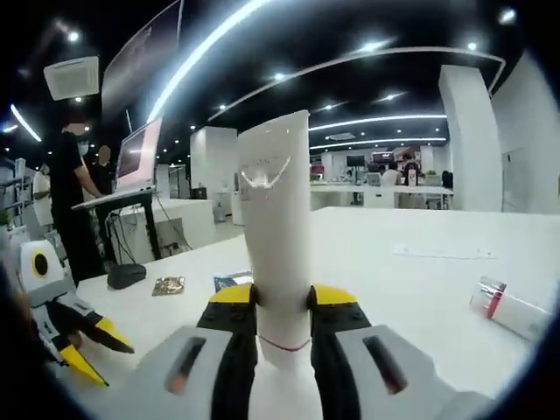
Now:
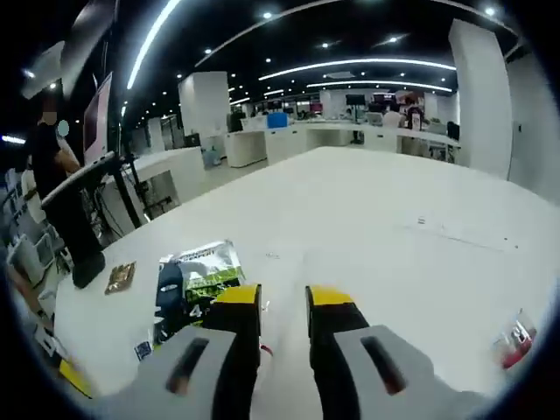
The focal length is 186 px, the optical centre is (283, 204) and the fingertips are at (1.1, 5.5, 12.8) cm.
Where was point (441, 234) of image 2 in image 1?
[427, 255]
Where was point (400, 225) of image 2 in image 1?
[392, 253]
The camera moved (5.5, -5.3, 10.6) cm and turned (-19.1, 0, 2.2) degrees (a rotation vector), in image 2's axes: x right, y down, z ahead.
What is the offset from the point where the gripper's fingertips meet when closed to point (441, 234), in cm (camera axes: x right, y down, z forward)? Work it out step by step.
Match in image 1: (427, 255)
Lens distortion: too large to triangulate
Estimated depth ≈ 20.4 cm
Right of the camera ≈ 24.1 cm
Down from the camera ≈ 4.5 cm
Offset = (right, down, depth) - fingertips = (24.1, 4.5, 20.4) - (1.1, 5.5, 12.8) = (23.0, -1.0, 7.6) cm
Between the fingers? no
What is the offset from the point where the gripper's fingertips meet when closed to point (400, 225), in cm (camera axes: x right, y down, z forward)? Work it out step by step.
Match in image 1: (392, 253)
Lens distortion: too large to triangulate
Estimated depth ≈ 24.6 cm
Right of the camera ≈ 18.1 cm
Down from the camera ≈ 3.2 cm
Offset = (right, down, depth) - fingertips = (18.1, 3.2, 24.6) - (1.1, 5.5, 12.8) = (17.0, -2.3, 11.8) cm
Between the fingers? no
